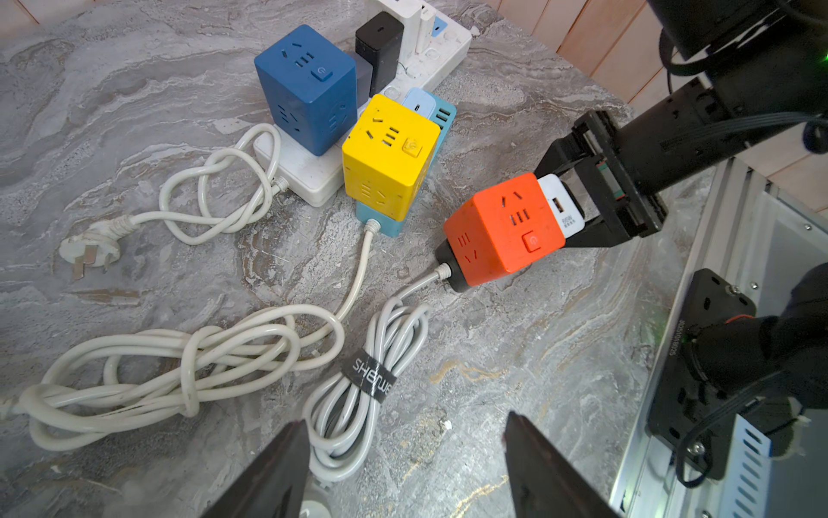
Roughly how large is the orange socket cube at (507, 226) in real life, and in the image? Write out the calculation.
Physical size ≈ 8.1 cm
Opposite edges: (453, 252), (549, 207)
Size in pixels = √((549 − 453)² + (252 − 207)²) = 106 px
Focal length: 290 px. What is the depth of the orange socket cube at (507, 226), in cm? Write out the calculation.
Distance = focal length × physical size ÷ size in pixels = 290 × 8.1 ÷ 106 = 22.2 cm
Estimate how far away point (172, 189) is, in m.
0.272
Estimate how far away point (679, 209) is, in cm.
37.1
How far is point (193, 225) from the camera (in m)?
0.264
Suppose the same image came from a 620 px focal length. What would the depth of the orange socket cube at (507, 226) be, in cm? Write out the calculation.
Distance = focal length × physical size ÷ size in pixels = 620 × 8.1 ÷ 106 = 47.4 cm
